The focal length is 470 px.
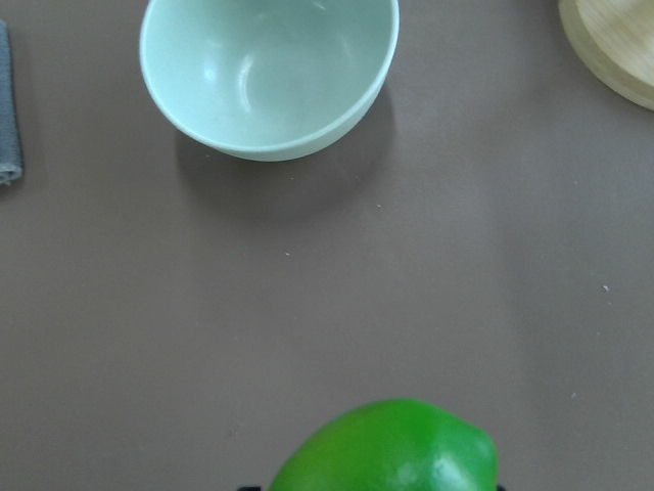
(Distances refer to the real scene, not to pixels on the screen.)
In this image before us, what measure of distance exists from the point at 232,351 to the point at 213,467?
6.2 centimetres

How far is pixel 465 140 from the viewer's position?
27.2 centimetres

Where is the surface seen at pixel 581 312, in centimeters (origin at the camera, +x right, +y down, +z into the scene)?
(13.1, 3.5, 24.5)

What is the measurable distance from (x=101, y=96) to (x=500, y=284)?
0.911ft

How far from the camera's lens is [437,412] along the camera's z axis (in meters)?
0.18

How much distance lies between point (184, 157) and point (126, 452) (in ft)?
0.58

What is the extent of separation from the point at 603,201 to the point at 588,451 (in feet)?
0.42

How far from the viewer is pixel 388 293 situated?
261mm

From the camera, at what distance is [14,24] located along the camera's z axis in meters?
0.34

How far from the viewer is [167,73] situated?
9.99 inches

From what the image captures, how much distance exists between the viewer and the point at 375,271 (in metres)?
0.27

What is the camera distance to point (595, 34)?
0.859 feet

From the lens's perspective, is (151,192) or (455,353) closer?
(455,353)

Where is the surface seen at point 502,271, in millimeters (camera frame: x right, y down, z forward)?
(94, 15, 255)

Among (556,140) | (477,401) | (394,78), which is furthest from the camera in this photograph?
(394,78)

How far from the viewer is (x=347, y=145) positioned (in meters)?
0.28

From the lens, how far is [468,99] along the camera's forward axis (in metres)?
0.28

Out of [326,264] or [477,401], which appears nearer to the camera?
[477,401]

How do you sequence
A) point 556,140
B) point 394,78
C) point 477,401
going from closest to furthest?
point 477,401
point 556,140
point 394,78

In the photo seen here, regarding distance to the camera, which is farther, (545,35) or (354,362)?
(545,35)

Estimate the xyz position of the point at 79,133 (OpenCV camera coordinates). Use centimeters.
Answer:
(-16.4, -7.3, 31.1)

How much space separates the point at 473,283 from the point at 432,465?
0.424 ft

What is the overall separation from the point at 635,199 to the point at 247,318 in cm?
22.1
